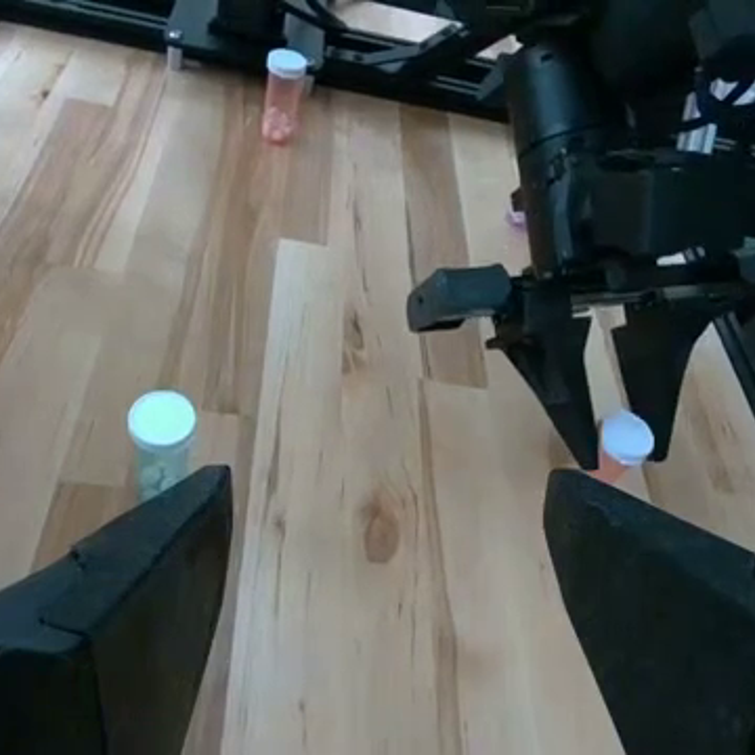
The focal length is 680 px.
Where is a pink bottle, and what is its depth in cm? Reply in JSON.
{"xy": [286, 63], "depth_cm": 46.4}
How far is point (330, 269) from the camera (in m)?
0.434
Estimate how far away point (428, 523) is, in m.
0.337
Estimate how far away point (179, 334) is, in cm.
37.6
